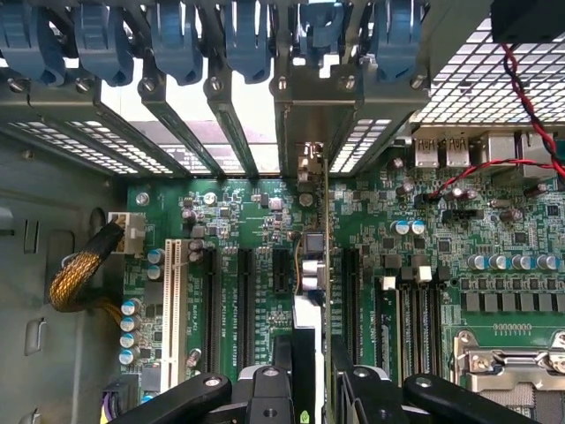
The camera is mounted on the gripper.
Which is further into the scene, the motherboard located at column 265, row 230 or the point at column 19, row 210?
motherboard located at column 265, row 230
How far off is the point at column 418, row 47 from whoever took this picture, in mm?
91
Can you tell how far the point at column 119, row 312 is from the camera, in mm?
204
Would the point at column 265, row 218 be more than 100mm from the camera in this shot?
Yep.
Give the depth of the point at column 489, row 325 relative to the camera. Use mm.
202
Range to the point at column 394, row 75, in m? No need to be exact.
0.10
